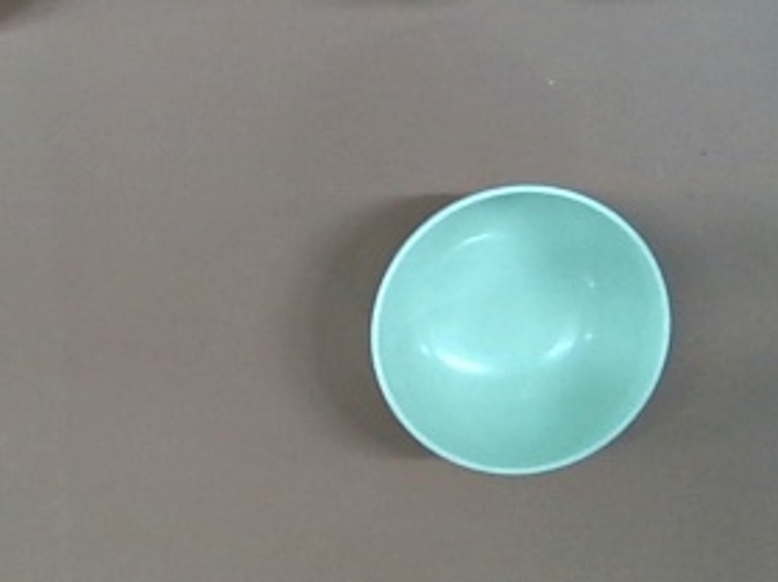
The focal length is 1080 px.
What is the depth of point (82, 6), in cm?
51.0
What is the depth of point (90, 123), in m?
0.521
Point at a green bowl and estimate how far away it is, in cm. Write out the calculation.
Position in the image: (522, 304)
Endpoints: (372, 328), (667, 328)
Span in the image = 667 - 372 = 295 px
Actual span ≈ 13.4 cm
Depth = focal length × actual span / span in the image = 1080 × 13.4 / 295 = 49.1 cm
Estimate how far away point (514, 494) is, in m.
0.561
